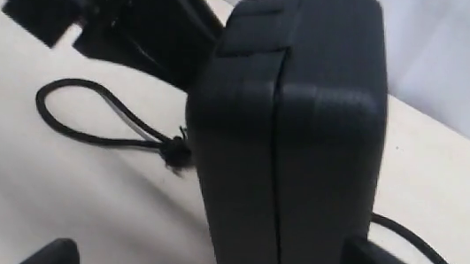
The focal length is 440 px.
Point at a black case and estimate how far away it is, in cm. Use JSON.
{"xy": [287, 103], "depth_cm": 12.8}
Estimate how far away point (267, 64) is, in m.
0.14
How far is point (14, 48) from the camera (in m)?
0.45
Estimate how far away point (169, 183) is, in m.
0.37
